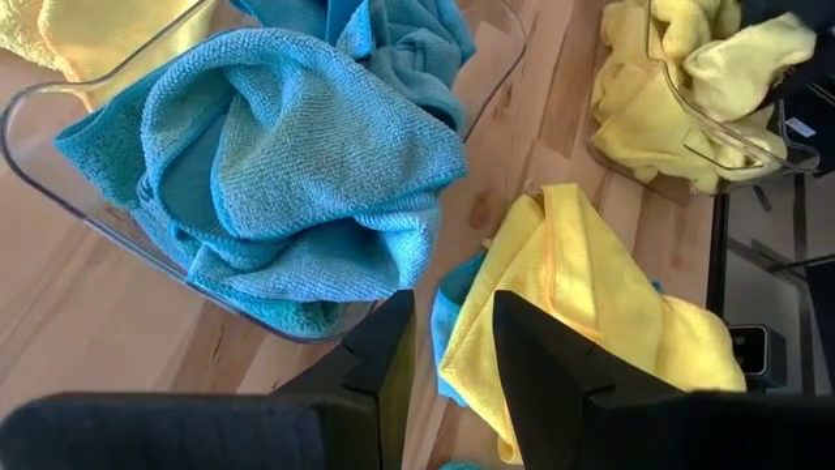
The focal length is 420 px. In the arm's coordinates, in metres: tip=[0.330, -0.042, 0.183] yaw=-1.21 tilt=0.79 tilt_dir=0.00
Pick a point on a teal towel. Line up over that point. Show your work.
Teal towel: pixel (277, 167)
Going straight down, the gripper lands at: (340, 369)
Gap right in the image ~ -0.052 m
Gap up in the image ~ 0.069 m
Image right, in the arm's axes = (cos(yaw), sin(yaw)) = (cos(-1.21), sin(-1.21)) = (0.353, -0.936)
Image up, in the arm's axes = (-sin(yaw), cos(yaw)) = (0.936, 0.353)
Move = gap right * image right + gap up * image up = -0.052 * (0.353, -0.936) + 0.069 * (0.936, 0.353) = (0.046, 0.073) m
New position = tip + move = (0.330, -0.042) + (0.046, 0.073) = (0.376, 0.031) m
Length of the move = sqrt(0.046**2 + 0.073**2) = 0.086 m
Lined up before moving (within 0.02 m)? 0.086 >= 0.02, so no
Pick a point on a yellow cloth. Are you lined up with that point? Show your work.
Yellow cloth: pixel (735, 65)
Going straight down, the gripper lands at: (340, 369)
Gap right in the image ~ 0.282 m
Gap up in the image ~ 0.234 m
Image right, in the arm's axes = (cos(yaw), sin(yaw)) = (cos(-1.21), sin(-1.21)) = (0.353, -0.936)
Image up, in the arm's axes = (-sin(yaw), cos(yaw)) = (0.936, 0.353)
Move = gap right * image right + gap up * image up = 0.282 * (0.353, -0.936) + 0.234 * (0.936, 0.353) = (0.319, -0.181) m
New position = tip + move = (0.330, -0.042) + (0.319, -0.181) = (0.649, -0.223) m
Length of the move = sqrt(0.319**2 + (-0.181)**2) = 0.367 m
Lined up (within 0.02 m)? 0.367 >= 0.02, so no
